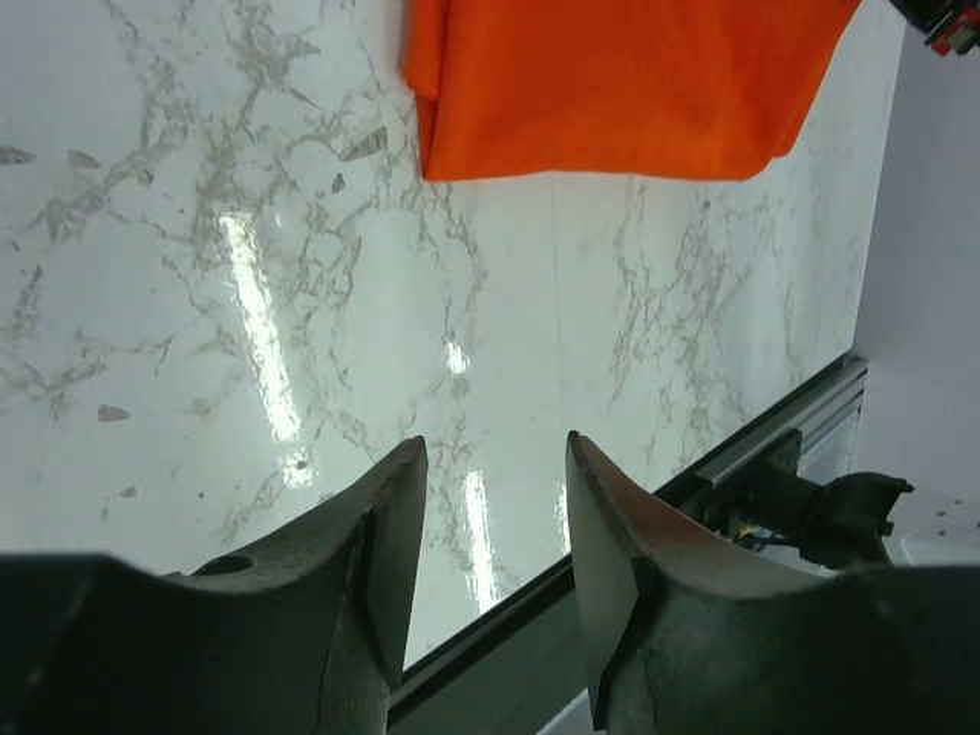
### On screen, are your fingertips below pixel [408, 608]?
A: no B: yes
A

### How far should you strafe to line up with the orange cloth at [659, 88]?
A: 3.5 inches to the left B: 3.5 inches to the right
B

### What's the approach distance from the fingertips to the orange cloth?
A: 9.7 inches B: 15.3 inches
A

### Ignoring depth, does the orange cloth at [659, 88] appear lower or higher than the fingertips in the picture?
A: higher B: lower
A

